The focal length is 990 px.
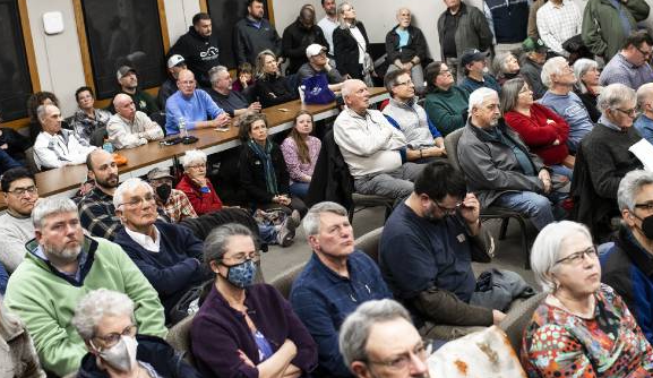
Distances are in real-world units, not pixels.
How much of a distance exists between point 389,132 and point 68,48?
15.1 feet

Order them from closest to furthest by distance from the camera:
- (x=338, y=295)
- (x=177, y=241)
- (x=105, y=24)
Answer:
(x=338, y=295), (x=177, y=241), (x=105, y=24)

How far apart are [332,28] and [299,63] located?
28.1 inches

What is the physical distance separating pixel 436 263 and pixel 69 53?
271 inches

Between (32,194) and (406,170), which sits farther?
(406,170)

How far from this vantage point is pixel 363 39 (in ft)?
38.2

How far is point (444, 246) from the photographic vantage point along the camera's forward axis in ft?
13.8

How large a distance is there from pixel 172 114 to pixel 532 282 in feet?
13.3

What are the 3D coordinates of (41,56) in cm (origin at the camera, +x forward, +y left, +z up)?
(982, 282, 132)

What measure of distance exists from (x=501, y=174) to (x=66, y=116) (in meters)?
5.44

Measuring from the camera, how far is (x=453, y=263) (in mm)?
4204

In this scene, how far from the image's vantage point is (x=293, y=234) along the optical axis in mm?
7026

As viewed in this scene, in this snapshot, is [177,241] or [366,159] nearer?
[177,241]

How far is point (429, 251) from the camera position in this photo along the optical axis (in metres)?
4.10

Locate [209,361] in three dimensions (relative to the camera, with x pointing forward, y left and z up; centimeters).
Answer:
(328, 39, -57)

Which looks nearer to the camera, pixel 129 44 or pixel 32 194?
pixel 32 194

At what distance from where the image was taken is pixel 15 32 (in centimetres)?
968

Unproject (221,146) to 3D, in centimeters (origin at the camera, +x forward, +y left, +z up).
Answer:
(743, 79, 32)

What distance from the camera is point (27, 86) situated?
384 inches

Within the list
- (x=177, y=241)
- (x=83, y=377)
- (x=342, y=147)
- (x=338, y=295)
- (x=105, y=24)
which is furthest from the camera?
(x=105, y=24)

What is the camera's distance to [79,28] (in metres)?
10.2

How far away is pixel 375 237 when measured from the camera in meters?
4.27

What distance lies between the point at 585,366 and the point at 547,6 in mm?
7853
